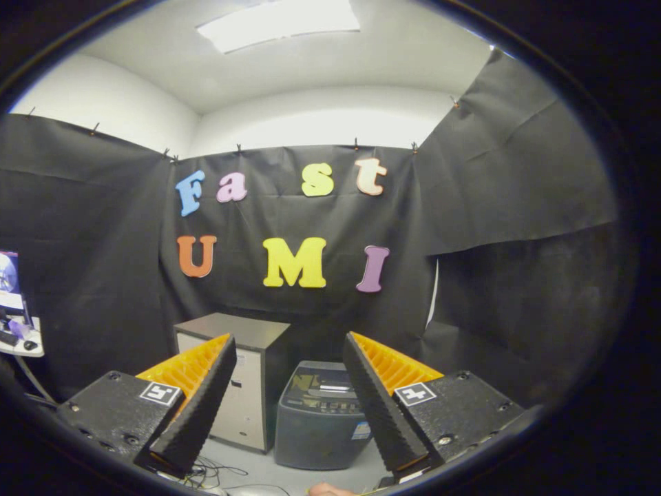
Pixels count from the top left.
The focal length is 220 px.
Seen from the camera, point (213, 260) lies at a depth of 1.3m.
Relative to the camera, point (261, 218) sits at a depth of 1.3m.
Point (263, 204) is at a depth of 1.3m.
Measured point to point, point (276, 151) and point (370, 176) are 0.6m apart.
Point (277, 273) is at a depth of 1.2m.
